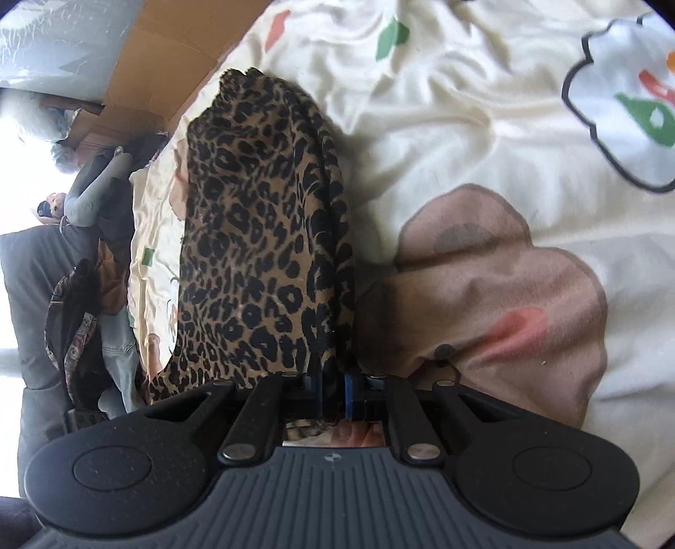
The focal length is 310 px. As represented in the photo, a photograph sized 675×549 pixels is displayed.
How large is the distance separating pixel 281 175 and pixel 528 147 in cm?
19.8

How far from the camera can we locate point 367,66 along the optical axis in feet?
0.70

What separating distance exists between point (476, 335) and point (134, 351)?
0.71m

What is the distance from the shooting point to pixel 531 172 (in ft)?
0.41

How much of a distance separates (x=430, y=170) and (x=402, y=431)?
15.5cm

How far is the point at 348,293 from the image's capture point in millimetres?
149

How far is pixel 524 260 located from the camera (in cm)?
12.9

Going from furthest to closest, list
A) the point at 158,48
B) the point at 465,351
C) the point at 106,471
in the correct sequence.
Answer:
the point at 158,48 → the point at 465,351 → the point at 106,471

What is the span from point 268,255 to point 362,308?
0.10m

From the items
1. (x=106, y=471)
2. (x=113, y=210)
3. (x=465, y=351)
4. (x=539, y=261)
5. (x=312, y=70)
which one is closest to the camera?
(x=106, y=471)

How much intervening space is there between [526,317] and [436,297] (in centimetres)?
5.0

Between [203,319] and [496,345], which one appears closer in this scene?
[496,345]

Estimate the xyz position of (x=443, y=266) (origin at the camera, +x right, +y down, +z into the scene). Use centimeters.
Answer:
(5.8, -1.1, 16.1)

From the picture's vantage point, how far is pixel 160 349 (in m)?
0.51

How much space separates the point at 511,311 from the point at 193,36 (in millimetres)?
696

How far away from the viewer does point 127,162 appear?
0.69m

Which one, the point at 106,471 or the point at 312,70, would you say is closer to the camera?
the point at 106,471

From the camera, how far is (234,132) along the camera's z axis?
0.29 meters

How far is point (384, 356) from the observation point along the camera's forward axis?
178 millimetres

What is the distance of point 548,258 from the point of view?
0.388 ft

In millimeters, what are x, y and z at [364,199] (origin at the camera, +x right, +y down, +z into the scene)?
(20, -59, 206)

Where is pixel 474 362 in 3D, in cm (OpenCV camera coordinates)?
(6.8, 3.6, 13.9)

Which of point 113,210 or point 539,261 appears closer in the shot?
point 539,261
